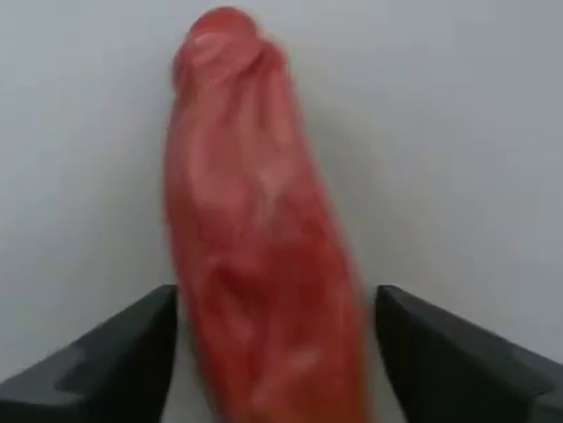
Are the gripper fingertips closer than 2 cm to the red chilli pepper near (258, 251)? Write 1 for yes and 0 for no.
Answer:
0
